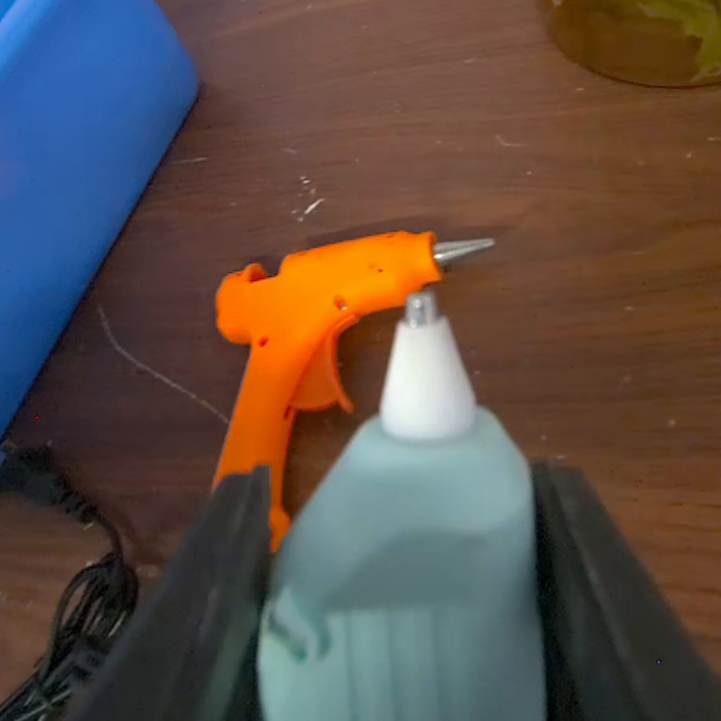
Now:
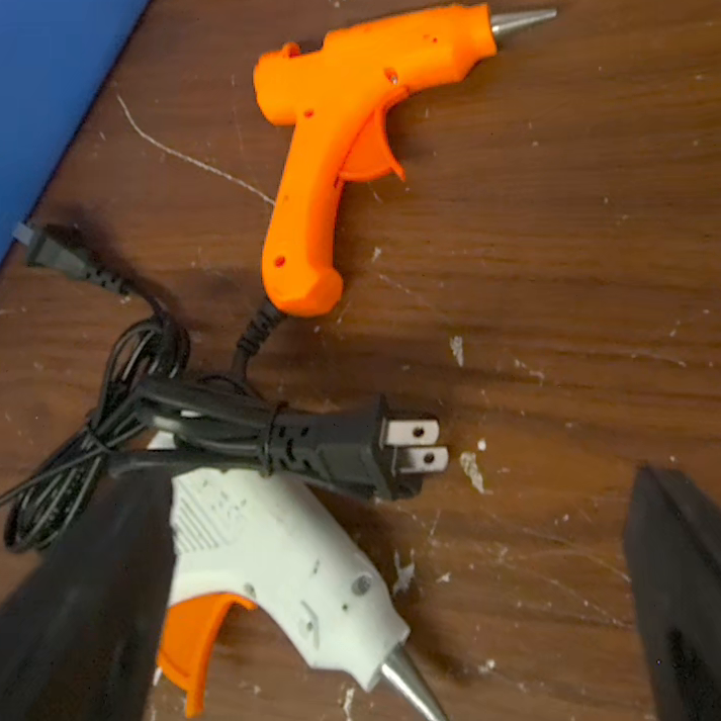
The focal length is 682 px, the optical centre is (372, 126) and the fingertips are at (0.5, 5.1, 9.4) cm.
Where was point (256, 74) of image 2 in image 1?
[218, 296]
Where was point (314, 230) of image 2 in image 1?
[263, 464]
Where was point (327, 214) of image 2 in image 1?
[276, 446]
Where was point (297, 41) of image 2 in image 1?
[260, 263]
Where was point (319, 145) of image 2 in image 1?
[271, 374]
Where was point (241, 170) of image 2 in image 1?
[204, 388]
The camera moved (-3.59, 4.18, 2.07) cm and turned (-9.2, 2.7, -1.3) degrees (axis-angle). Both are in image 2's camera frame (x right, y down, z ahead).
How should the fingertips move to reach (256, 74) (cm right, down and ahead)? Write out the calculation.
Same point in image 1: (218, 296)
Lens distortion: small, but non-square pixels can throw off triangulation
Depth ≈ 29.5 cm
Right of the camera ≈ -5.1 cm
Down from the camera ≈ -2.1 cm
From the fingertips = (right, down, depth) - fingertips = (-5.1, -2.1, 29.5) - (0.5, 5.1, 9.4) = (-5.6, -7.2, 20.1) cm
Between the fingers? no
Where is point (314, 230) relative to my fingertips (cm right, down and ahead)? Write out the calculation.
Same point in image 1: (263, 464)
Lens distortion: small, but non-square pixels can throw off triangulation
Depth ≈ 25.4 cm
Right of the camera ≈ -2.2 cm
Down from the camera ≈ 3.6 cm
From the fingertips = (right, down, depth) - fingertips = (-2.2, 3.6, 25.4) - (0.5, 5.1, 9.4) = (-2.7, -1.5, 16.0) cm
Between the fingers? no
